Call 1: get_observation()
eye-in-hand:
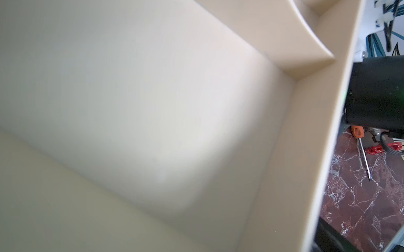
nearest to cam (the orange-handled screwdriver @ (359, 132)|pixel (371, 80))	pixel (371, 80)
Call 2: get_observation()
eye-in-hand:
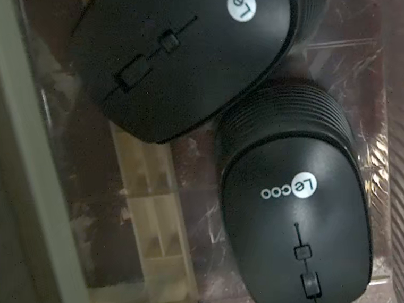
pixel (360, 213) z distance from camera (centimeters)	13
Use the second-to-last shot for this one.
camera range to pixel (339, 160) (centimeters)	39
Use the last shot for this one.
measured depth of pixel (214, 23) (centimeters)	12
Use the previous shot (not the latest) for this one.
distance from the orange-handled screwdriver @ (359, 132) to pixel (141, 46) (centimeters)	53
